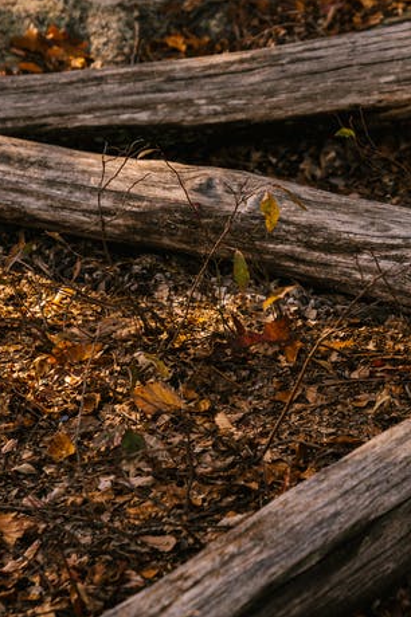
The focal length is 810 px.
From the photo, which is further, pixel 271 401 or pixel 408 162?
pixel 408 162

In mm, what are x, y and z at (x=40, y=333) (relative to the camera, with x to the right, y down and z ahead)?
(-647, 97, 3236)

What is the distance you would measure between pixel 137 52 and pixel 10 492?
113 inches

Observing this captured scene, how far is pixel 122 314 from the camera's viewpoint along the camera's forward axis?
11.1 feet

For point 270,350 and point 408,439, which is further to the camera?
point 270,350

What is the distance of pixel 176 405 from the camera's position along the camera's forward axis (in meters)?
2.76

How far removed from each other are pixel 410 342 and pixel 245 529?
1.29 meters

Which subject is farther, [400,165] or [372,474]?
[400,165]

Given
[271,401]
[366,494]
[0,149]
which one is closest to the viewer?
[366,494]

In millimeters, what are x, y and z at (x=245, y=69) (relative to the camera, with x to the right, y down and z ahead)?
(199, -1202, 4004)

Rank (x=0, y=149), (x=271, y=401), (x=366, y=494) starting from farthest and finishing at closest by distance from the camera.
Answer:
(x=0, y=149), (x=271, y=401), (x=366, y=494)

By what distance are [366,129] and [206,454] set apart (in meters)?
1.94

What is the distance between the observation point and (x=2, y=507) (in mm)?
2624

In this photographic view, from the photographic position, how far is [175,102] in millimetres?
3996

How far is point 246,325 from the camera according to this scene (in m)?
3.32

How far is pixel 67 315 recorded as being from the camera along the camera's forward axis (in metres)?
3.44

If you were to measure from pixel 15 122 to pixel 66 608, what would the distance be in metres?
2.64

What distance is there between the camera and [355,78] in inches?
153

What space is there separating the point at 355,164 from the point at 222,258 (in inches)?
39.2

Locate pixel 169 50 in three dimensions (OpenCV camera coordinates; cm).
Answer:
(-21, -151, 470)

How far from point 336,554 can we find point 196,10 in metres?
3.69

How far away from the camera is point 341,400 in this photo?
2.92 metres

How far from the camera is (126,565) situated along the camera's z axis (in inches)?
94.6
